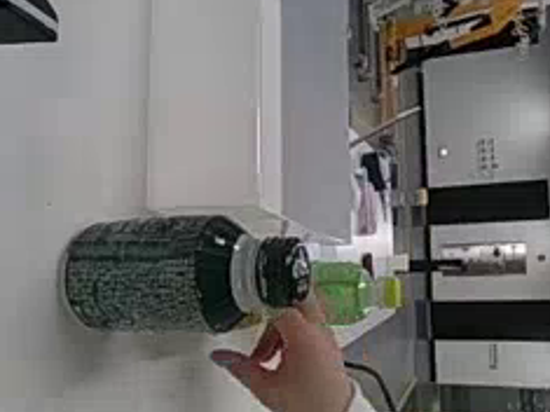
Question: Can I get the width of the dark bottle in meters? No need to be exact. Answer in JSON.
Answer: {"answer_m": 0.06}

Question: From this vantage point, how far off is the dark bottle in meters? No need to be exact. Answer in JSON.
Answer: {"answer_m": 0.26}

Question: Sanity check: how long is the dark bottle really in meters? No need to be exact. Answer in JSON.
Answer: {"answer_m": 0.14}

